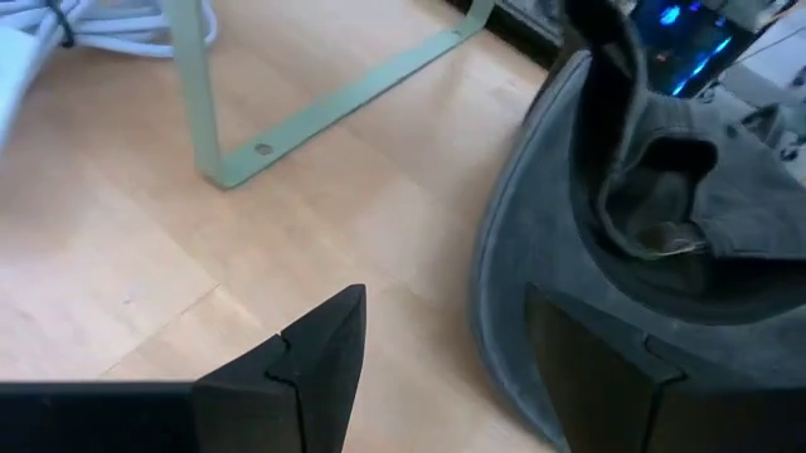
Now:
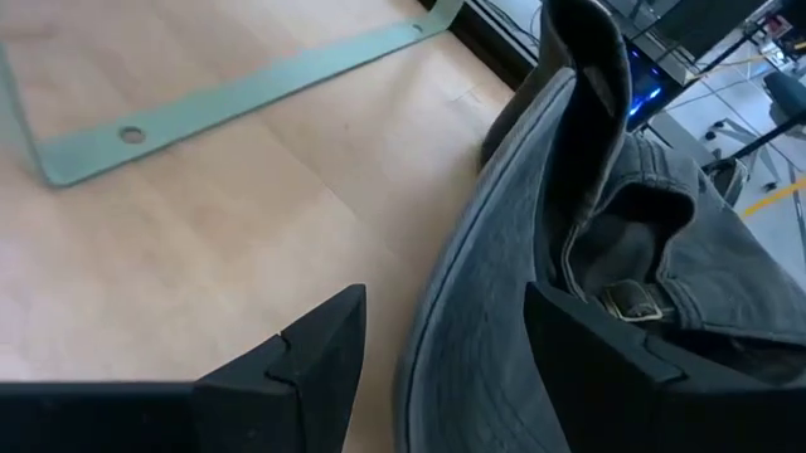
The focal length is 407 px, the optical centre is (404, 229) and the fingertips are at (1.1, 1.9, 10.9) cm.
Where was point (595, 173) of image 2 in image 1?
[618, 132]
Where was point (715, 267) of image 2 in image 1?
[752, 204]
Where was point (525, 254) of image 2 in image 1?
[563, 204]
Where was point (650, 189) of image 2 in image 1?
[677, 140]
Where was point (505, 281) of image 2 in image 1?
[546, 222]
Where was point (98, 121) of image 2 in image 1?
[241, 141]
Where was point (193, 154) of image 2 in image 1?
[303, 159]
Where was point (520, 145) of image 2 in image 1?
[542, 118]
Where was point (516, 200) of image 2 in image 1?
[549, 159]
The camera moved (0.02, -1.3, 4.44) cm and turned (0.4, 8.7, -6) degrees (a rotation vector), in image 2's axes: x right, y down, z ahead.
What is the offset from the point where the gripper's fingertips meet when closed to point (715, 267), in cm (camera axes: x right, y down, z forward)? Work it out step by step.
In image 1: (752, 204)
Lens distortion: small
Corrected for the turn = (752, 204) rotated by (-0.4, -8.7, 6) degrees = (657, 239)
Disparity in x = 657 - 715 = -58 px
Pixels from centre = 657 - 404 = 253 px
Depth = (focal length · move right - pixels from centre · move ahead) / disparity = (407 · 0.02 - 253 · 4.44) / (-58) = (8.14 - 1123.32) / (-58) = -1115.18 / (-58) = 19.2 cm
Right of the camera ≈ 14.9 cm
Down from the camera ≈ 1.8 cm
From the fingertips = (right, down, depth) - fingertips = (14.9, 1.8, 19.2) - (1.1, 1.9, 10.9) = (13.8, -0.1, 8.3) cm
Would closing now pinch that exact spot? no
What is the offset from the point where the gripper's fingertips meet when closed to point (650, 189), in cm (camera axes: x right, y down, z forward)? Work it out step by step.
In image 1: (677, 140)
Lens distortion: small
Corrected for the turn = (677, 140) rotated by (-0.4, -8.7, 6) degrees = (602, 174)
Disparity in x = 602 - 650 = -48 px
Pixels from centre = 602 - 404 = 198 px
Depth = (focal length · move right - pixels from centre · move ahead) / disparity = (407 · 0.02 - 198 · 4.44) / (-48) = (8.14 - 879.12) / (-48) = -870.98 / (-48) = 18.1 cm
Right of the camera ≈ 11.1 cm
Down from the camera ≈ -1.8 cm
From the fingertips = (right, down, depth) - fingertips = (11.1, -1.8, 18.1) - (1.1, 1.9, 10.9) = (10.0, -3.7, 7.2) cm
Would closing now pinch that exact spot? no
